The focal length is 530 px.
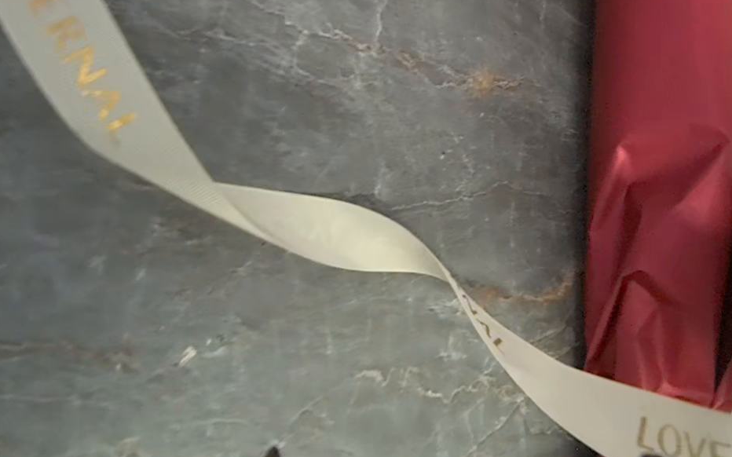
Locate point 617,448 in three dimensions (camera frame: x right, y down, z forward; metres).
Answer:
(0.085, 0.069, 0.172)

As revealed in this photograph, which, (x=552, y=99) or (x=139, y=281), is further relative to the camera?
(x=552, y=99)

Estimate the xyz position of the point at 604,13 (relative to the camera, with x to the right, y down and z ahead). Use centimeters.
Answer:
(13.1, -11.0, 26.7)

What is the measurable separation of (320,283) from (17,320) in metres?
0.091

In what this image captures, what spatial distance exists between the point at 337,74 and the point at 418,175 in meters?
0.054

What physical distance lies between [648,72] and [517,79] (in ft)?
0.216

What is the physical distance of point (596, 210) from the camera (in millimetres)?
266

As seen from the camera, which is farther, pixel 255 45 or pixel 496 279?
pixel 496 279

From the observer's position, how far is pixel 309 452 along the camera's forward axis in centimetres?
20.6

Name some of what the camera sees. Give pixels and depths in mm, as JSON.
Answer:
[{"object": "cream printed fabric ribbon", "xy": [335, 231], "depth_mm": 216}]

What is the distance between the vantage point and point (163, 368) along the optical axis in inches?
7.24

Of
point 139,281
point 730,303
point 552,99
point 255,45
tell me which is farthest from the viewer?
point 552,99

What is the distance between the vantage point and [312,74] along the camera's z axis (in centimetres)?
21.5

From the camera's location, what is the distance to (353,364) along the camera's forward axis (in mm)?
216

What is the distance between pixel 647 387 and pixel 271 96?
0.214m

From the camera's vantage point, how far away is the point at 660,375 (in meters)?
0.246

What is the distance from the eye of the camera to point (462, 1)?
25.6 cm

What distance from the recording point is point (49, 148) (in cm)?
17.2
